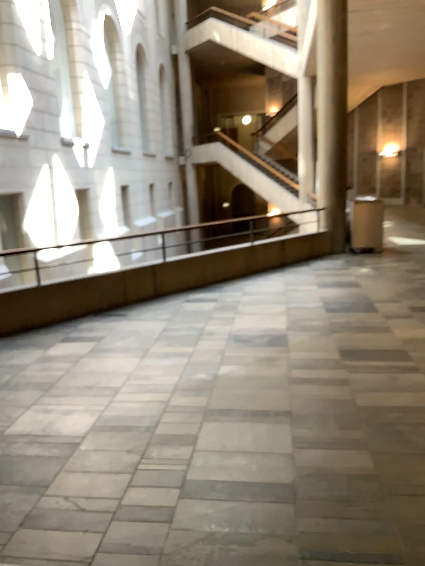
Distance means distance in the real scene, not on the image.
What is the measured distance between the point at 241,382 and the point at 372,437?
1.17 metres

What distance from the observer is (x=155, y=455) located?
2865 millimetres

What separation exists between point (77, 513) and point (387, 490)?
1.58 meters

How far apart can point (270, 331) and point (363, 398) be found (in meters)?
1.65

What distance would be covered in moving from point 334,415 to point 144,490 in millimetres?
1372

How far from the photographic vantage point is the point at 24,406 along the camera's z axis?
3562mm

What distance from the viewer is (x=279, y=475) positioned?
262 cm

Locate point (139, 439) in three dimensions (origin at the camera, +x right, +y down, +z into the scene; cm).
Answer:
(-46, 105, 305)

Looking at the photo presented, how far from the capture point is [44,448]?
2.99 metres

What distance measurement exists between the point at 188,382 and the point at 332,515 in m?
1.77

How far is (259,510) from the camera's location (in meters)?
2.35

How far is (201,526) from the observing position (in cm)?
226

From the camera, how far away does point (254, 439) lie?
2.97 metres

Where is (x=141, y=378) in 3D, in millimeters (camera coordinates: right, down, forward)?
(-586, 851, 3994)

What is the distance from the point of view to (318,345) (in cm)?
452

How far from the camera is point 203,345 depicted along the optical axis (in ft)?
15.4

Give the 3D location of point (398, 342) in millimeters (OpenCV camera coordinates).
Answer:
(1766, 624, 4500)
